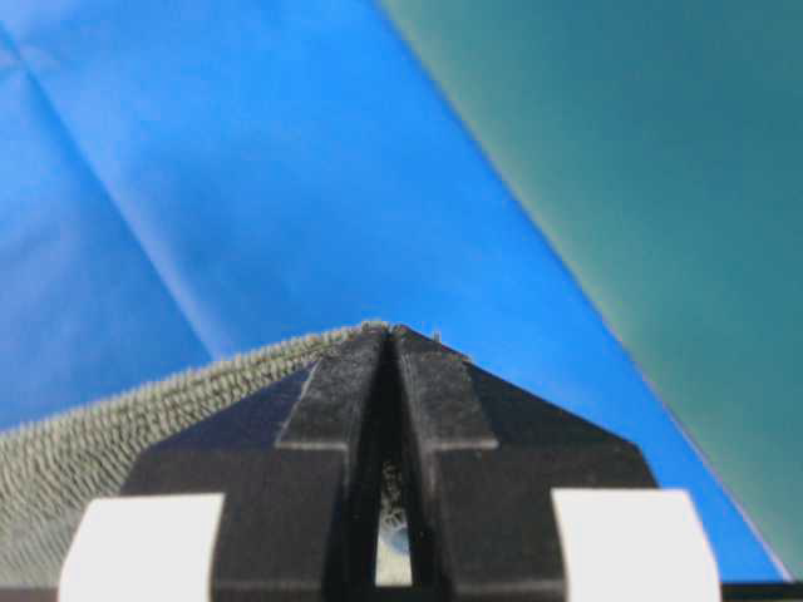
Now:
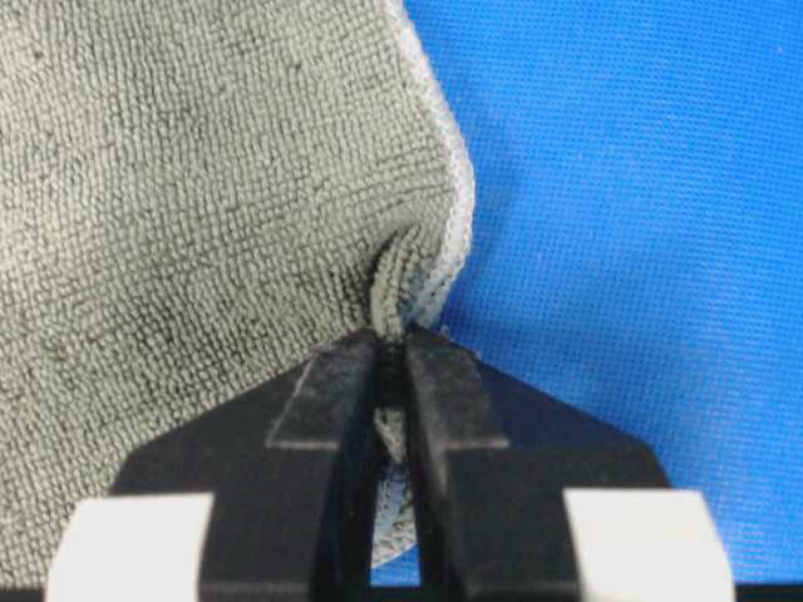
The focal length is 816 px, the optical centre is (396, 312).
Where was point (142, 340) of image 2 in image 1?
out of view
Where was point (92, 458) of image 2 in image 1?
out of view
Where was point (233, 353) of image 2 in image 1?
out of view
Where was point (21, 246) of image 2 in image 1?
out of view
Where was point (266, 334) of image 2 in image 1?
out of view
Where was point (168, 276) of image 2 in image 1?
out of view
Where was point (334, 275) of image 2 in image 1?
out of view
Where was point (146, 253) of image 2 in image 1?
out of view
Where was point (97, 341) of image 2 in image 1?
out of view
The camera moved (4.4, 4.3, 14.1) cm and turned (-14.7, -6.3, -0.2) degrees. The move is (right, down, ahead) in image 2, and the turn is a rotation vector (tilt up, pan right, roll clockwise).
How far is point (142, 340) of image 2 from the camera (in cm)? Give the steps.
In image 1: out of view, so can't triangulate
Depth by eye ≈ 16.1 cm
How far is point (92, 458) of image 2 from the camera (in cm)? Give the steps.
In image 1: out of view, so can't triangulate
Depth by eye ≈ 15.9 cm
